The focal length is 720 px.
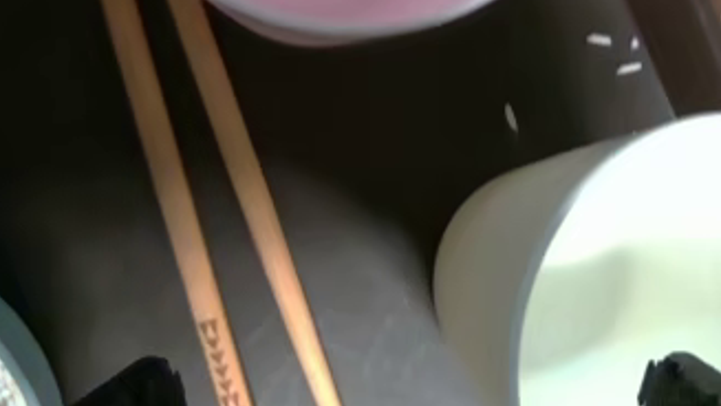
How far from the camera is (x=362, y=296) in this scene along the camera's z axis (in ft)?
0.597

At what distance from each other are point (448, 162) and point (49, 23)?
0.332 feet

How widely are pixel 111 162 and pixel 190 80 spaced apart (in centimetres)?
2.7

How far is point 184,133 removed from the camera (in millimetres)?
172

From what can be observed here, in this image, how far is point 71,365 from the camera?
17.4 cm

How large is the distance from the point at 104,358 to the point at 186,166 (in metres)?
0.048

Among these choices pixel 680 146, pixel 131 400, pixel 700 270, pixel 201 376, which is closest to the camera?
pixel 131 400

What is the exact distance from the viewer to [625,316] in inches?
6.91

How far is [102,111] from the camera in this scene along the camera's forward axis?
171 mm

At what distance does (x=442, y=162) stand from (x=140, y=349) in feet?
0.281

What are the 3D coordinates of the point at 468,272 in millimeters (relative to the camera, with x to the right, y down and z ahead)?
(23, 14, 152)

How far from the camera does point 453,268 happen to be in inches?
6.63

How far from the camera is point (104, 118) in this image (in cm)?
17.1

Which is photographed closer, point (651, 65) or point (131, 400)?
point (131, 400)

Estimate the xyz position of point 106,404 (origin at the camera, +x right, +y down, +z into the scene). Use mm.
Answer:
(-27, 22, 82)

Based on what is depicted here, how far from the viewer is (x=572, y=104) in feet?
0.612

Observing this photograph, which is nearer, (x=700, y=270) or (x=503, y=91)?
(x=700, y=270)

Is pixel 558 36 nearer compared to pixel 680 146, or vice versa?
pixel 680 146

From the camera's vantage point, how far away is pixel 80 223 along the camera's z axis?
0.172m

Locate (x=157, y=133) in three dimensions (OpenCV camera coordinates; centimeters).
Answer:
(-4.7, -1.7, 17.0)

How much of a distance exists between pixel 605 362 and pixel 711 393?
104mm

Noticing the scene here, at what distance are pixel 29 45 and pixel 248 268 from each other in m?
0.072

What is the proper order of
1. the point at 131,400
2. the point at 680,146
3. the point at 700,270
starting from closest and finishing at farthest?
the point at 131,400 → the point at 680,146 → the point at 700,270
